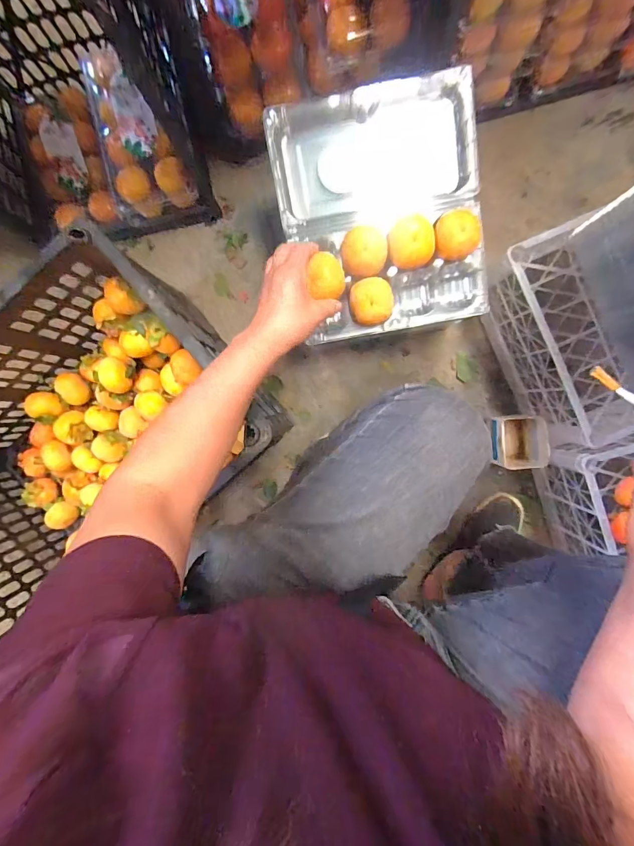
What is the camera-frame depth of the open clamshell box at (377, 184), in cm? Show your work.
Opposite edges: (365, 85), (407, 330)
Physical size across the line of sight ≈ 33.2 cm
Size in the image = √((407 - 365)² + (330 - 85)²) = 249 px
Focal length ≈ 390 px
Depth = focal length · physical size / size in the image = 390 · 33.2 / 249 = 52.0 cm
